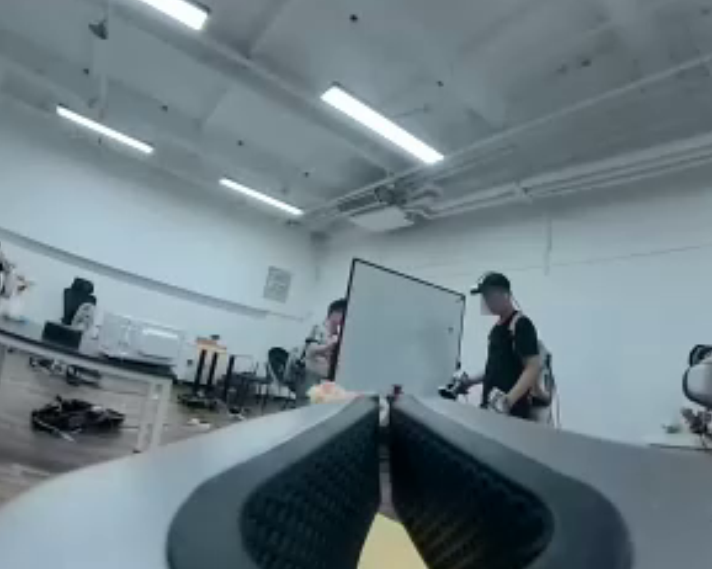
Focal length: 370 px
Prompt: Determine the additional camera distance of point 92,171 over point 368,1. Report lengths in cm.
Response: 247

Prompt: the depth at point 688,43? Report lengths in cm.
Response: 213

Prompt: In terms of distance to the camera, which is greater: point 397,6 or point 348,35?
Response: point 348,35

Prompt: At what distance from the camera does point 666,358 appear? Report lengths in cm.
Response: 246

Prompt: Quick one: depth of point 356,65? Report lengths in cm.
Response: 341

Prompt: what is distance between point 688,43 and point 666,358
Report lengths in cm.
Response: 278

